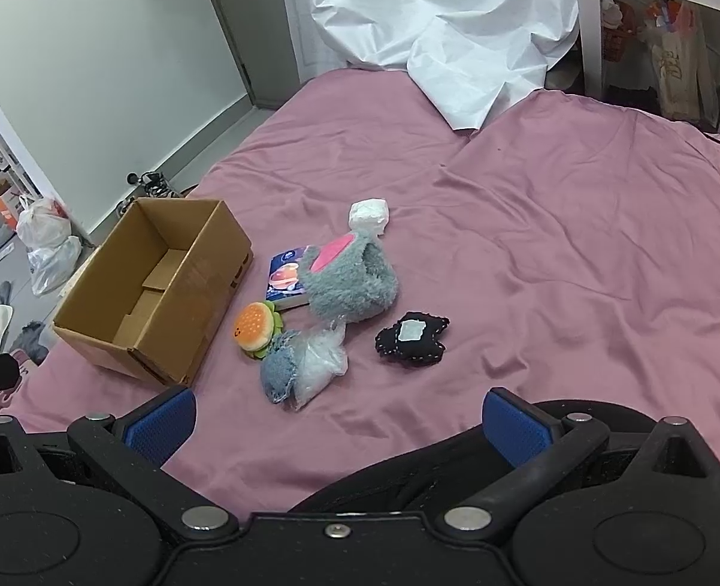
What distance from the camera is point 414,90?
67.9 centimetres

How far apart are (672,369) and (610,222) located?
185 millimetres

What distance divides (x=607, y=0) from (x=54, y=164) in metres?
1.585

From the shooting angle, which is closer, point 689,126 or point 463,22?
point 689,126

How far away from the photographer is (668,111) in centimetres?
74.3

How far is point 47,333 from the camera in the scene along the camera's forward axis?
1120 millimetres

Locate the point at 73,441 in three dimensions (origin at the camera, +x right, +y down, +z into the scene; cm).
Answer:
(-5.6, 3.0, 7.1)

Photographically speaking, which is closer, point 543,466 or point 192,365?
point 543,466

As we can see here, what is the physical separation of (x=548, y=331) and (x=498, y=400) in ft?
0.882

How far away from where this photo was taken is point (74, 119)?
3.828ft

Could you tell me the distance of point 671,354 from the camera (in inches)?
12.78

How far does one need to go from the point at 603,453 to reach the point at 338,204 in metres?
0.488

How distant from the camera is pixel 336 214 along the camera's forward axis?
0.528 meters

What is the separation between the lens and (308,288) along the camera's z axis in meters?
0.397

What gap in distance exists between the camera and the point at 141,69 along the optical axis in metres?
1.298

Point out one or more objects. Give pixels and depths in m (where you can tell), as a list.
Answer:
- pink bedsheet (565, 245): 0.422 m
- black plush (411, 338): 0.377 m
- pink heart (332, 252): 0.404 m
- clear plastic bag (318, 359)
- open cardboard box (158, 288)
- blue tissue pack (286, 273)

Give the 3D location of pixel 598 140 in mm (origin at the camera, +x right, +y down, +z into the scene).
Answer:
(323, -201, 514)
